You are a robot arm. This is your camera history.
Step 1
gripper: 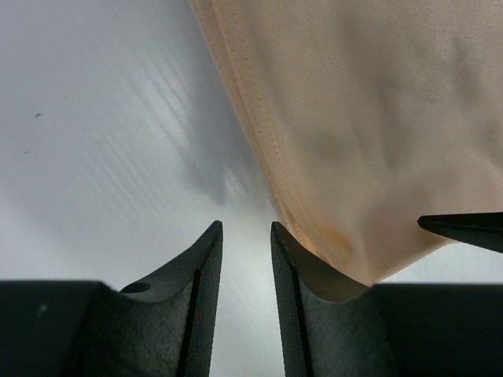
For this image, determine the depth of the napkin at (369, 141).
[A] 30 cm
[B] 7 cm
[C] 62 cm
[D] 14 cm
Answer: [D] 14 cm
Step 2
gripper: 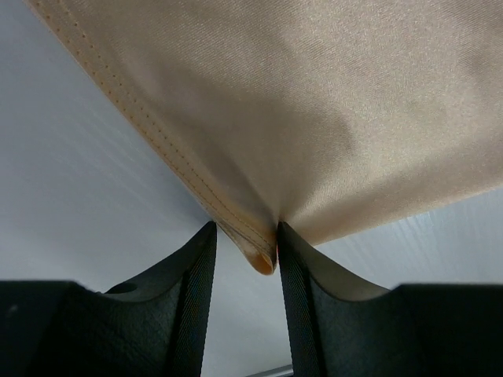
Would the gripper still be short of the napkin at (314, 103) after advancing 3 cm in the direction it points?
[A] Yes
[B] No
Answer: [B] No
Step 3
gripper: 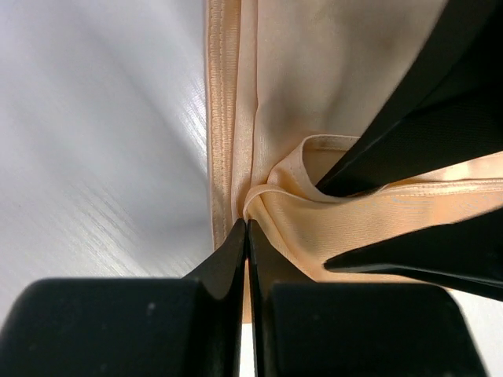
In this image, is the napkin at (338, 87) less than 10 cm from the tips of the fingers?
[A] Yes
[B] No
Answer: [A] Yes
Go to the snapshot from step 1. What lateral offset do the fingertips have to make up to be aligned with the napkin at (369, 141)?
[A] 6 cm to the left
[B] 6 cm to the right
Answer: [B] 6 cm to the right
